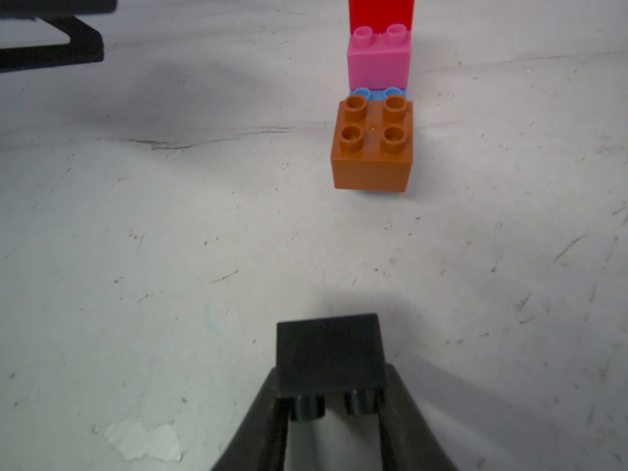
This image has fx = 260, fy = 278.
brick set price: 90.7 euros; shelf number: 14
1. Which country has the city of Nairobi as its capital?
Nairobi is the capital of Kenya.
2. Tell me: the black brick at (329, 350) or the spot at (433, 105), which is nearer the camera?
black brick at (329, 350)
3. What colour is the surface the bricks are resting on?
Whitish grey
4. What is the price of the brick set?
90.7 euros
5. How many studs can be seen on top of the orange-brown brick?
There are four studs on top of it.
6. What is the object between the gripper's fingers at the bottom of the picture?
It is a black toy building brick.
